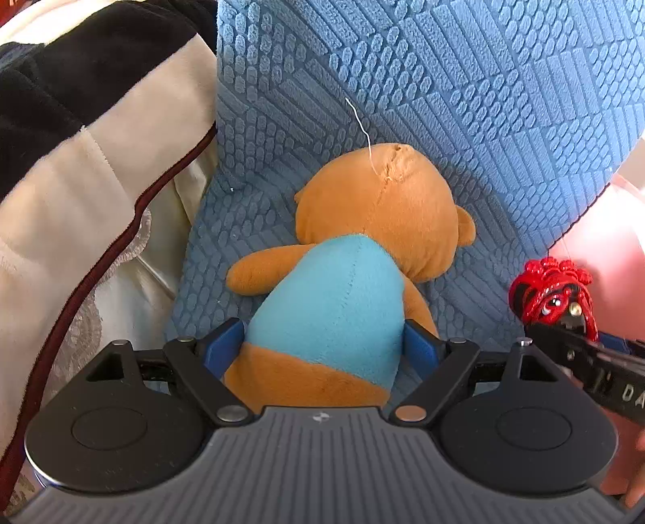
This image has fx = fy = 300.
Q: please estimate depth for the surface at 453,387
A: 7 centimeters
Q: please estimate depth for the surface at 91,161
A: 12 centimeters
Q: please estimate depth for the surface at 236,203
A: 26 centimeters
